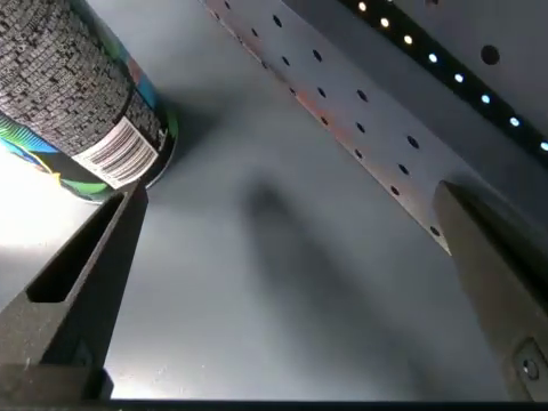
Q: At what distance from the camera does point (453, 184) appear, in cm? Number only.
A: 11.4
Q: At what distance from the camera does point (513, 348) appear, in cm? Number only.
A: 8.5
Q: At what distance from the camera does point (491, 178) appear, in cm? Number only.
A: 10.3
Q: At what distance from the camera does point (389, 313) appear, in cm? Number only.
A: 15.0
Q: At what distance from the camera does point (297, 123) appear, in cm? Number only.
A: 18.2
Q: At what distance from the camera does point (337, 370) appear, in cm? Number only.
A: 14.5
